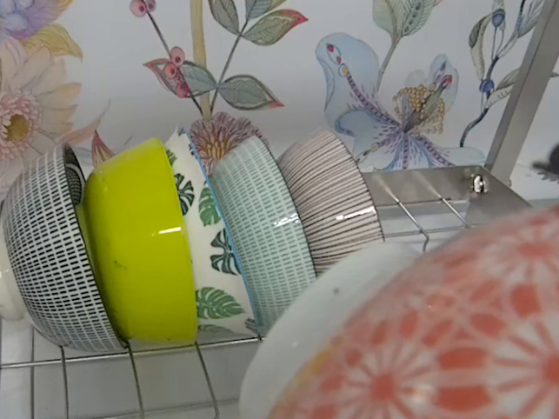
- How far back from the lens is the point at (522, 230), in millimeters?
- Approx. 79 mm
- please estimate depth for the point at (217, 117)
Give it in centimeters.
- Approx. 52.3 cm
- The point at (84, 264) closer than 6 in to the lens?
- Nope
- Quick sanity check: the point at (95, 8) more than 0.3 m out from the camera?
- Yep
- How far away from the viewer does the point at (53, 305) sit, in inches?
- Approx. 10.6 in
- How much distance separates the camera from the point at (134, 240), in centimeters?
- Approx. 28.0 cm
